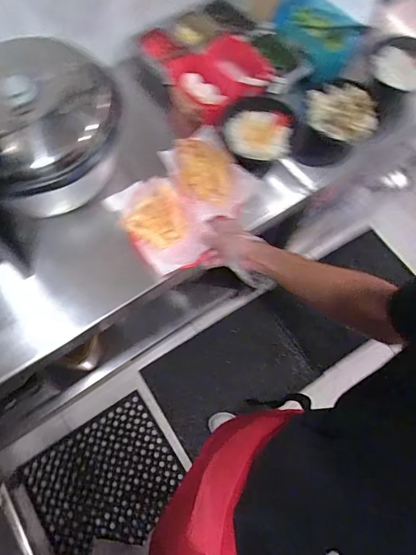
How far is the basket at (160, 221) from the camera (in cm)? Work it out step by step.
Endpoints: (131, 184), (192, 266)
Real size ~ 21.4 cm
Apparent size = sqrt((192 - 131)**2 + (266 - 184)**2) = 102 px
Focal length ~ 400 px
Distance from the camera = focal length * real size / apparent size = 400 * 21.4 / 102 = 83.9 cm
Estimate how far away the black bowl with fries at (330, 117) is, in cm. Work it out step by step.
Endpoints: (335, 79), (335, 164)
Real size ~ 19.5 cm
Apparent size = 164 - 79 = 85 px
Distance from the camera = focal length * real size / apparent size = 400 * 19.5 / 85 = 91.8 cm
